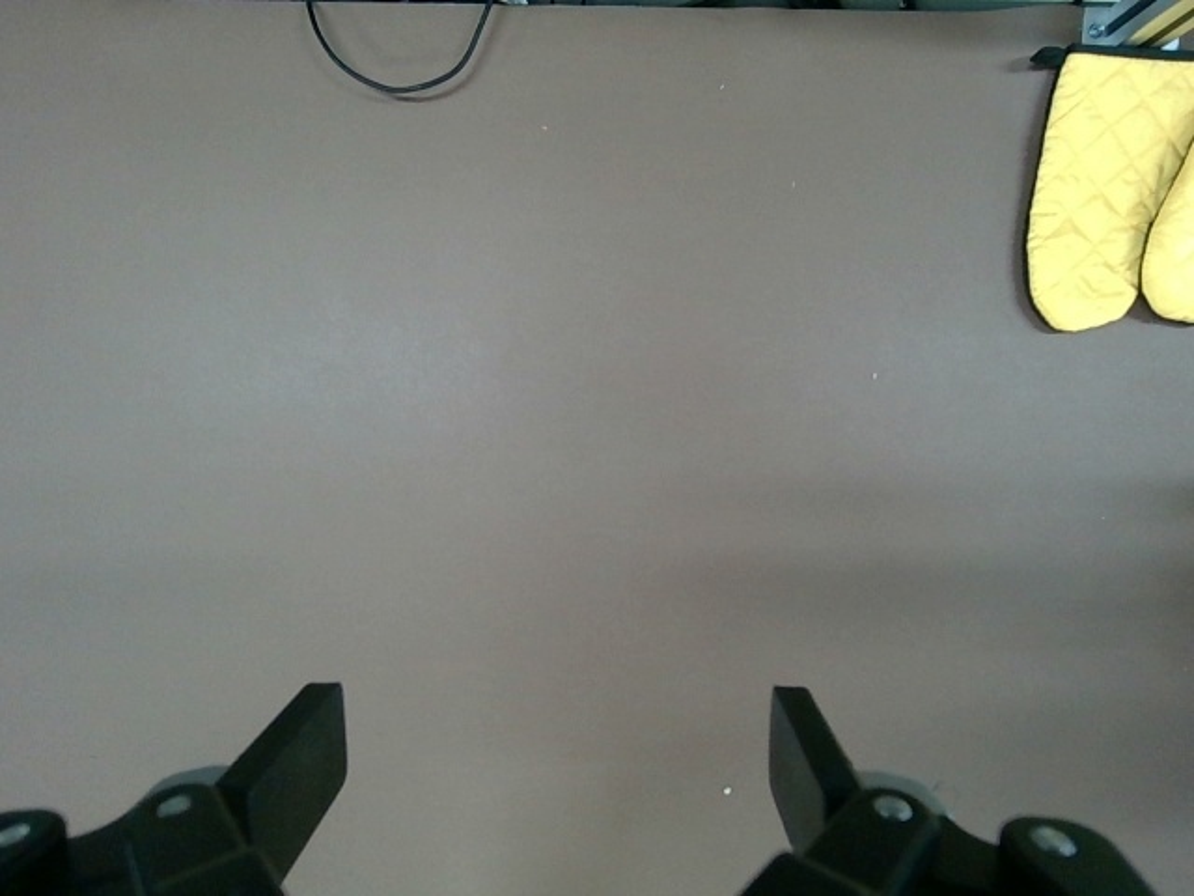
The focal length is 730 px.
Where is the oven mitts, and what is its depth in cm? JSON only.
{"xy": [1116, 185], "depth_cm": 60.9}
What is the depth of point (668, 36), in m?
0.617
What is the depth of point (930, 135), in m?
0.620
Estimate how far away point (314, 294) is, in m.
0.628
